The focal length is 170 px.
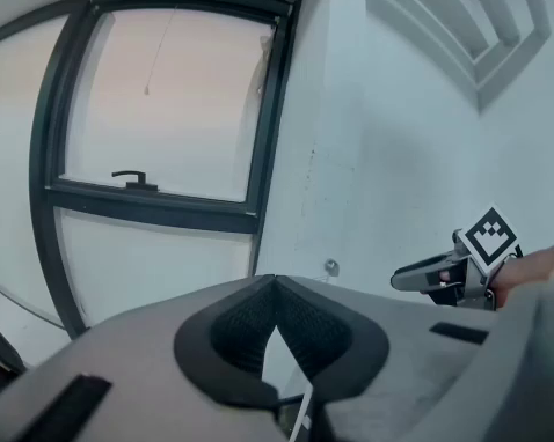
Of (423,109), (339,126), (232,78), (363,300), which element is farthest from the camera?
(232,78)

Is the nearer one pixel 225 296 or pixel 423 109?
pixel 225 296

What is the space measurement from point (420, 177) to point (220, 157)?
680 mm

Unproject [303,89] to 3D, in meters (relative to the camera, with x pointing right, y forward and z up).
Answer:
(0.064, 0.340, 0.309)

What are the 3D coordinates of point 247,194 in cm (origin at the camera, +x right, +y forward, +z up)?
(-10.5, 60.8, 9.1)

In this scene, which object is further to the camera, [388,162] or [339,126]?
[388,162]

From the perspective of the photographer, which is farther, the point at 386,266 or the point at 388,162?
the point at 386,266

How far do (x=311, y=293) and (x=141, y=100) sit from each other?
74.5 centimetres

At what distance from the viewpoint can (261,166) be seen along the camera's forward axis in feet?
1.848

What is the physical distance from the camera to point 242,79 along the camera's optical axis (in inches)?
19.44

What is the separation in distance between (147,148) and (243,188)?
0.378m

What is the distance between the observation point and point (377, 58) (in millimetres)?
309

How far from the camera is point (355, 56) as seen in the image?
25.5 cm

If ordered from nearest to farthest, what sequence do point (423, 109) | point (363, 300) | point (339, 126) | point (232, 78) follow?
point (363, 300), point (339, 126), point (423, 109), point (232, 78)

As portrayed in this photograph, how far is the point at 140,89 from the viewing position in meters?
0.411

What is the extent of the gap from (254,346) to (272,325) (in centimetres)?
2.0

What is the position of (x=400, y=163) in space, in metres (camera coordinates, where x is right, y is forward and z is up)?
(0.356, 0.423, 0.153)

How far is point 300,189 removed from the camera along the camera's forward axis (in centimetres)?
33.9

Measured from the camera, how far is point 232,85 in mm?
493

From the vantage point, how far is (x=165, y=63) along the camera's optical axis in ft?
1.306

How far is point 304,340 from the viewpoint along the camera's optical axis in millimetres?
89

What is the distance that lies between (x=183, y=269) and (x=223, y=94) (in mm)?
686

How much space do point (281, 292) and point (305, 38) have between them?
0.594 m
